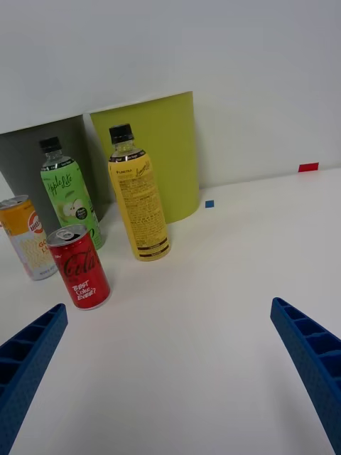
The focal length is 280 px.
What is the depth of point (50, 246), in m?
0.33
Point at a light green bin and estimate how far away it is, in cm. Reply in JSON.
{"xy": [159, 153], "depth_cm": 48.7}
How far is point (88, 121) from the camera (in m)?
0.63
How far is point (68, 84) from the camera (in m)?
0.60
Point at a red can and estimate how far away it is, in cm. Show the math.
Location: (79, 266)
Opposite edges: (64, 227), (94, 307)
Span in pixels = √((94 − 64)² + (307 − 227)²) = 85 px
Actual span ≈ 11.2 cm
Depth = focal length × actual span / span in pixels = 280 × 11.2 / 85 = 36.9 cm
